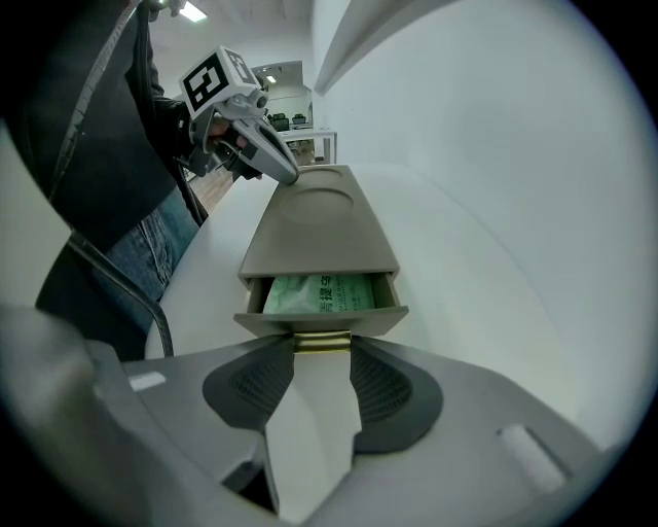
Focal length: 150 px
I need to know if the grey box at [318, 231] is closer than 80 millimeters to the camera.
No.
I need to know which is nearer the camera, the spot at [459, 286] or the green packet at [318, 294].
green packet at [318, 294]
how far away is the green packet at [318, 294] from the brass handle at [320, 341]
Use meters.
0.034
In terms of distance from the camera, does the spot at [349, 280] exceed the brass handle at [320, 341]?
Yes.
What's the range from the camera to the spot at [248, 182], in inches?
15.9
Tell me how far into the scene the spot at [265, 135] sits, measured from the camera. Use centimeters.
17.5
